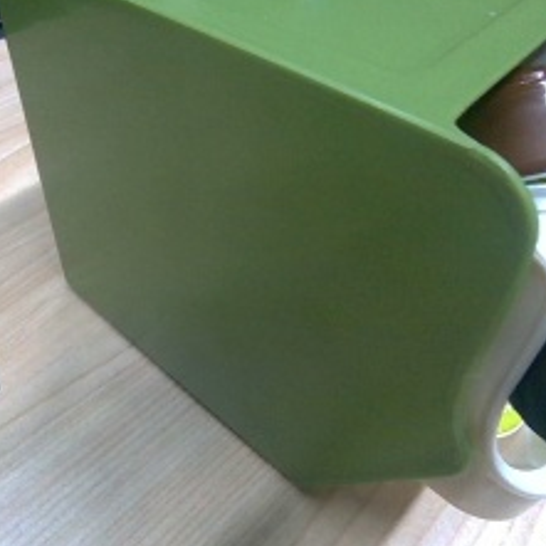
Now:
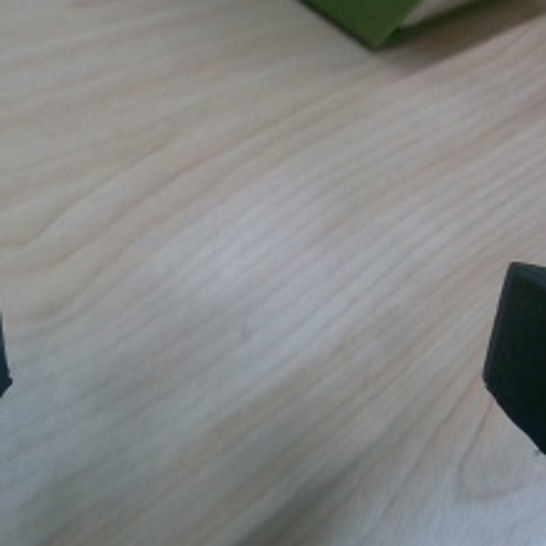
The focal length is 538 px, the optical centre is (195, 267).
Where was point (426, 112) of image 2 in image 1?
out of view
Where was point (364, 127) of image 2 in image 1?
out of view
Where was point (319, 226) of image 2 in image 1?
out of view
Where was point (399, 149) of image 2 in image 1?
out of view
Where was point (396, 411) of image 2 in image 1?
out of view
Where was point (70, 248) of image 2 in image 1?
out of view
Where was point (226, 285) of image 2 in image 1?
out of view
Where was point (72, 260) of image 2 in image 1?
out of view
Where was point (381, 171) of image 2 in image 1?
out of view
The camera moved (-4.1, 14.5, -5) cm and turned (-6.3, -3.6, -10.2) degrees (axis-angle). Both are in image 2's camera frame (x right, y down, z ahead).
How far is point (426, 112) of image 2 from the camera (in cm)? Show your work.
Match in image 1: out of view, so can't triangulate
Estimated depth ≈ 20.2 cm
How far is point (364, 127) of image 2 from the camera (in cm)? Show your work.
Match in image 1: out of view, so can't triangulate
Estimated depth ≈ 19.4 cm
